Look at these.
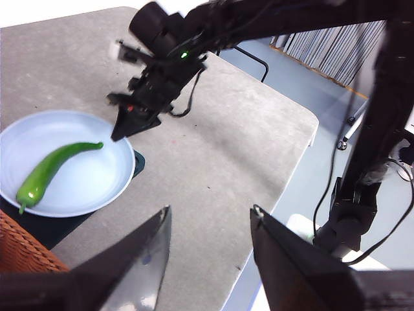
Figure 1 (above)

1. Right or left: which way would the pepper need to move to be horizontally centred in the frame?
Right
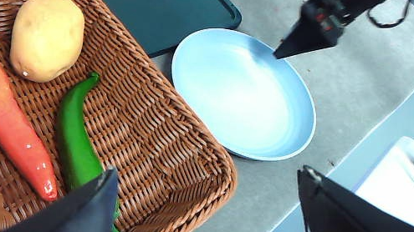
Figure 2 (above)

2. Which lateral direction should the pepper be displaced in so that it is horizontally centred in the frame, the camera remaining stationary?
Right
